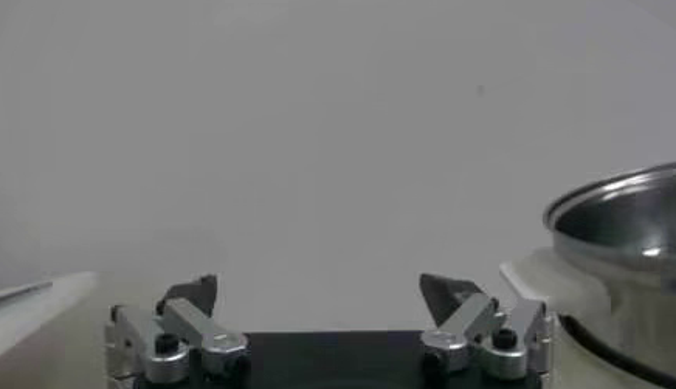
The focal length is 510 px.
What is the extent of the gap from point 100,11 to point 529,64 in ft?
1.770

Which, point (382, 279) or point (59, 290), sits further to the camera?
point (382, 279)

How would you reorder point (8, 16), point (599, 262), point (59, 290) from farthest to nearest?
1. point (8, 16)
2. point (59, 290)
3. point (599, 262)

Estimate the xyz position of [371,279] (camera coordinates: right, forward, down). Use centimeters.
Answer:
(4.1, 66.9, 10.8)

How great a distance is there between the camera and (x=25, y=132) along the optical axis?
2.088ft

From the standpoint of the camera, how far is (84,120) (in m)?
0.635

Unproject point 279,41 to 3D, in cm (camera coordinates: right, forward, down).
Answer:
(-7.3, 62.0, -19.1)

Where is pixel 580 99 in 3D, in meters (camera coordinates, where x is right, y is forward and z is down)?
(0.288, 0.628, -0.114)

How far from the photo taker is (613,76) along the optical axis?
0.623 meters

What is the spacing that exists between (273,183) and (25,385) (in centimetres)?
45.8

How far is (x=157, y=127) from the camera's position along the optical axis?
2.087 ft

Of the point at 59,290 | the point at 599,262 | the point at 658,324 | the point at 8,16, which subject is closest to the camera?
the point at 658,324

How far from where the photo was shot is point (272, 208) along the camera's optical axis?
65.3 centimetres

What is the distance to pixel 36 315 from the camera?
1.509 ft

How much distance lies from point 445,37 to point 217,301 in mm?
444

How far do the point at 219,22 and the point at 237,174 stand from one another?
0.193m

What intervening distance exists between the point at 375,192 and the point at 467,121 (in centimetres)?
14.1

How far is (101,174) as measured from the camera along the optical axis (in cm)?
64.5

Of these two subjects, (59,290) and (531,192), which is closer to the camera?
(59,290)

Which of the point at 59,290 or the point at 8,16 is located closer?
the point at 59,290

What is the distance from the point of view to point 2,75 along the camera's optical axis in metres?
0.626

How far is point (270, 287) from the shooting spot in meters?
0.671

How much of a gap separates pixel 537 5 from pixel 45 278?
2.365ft
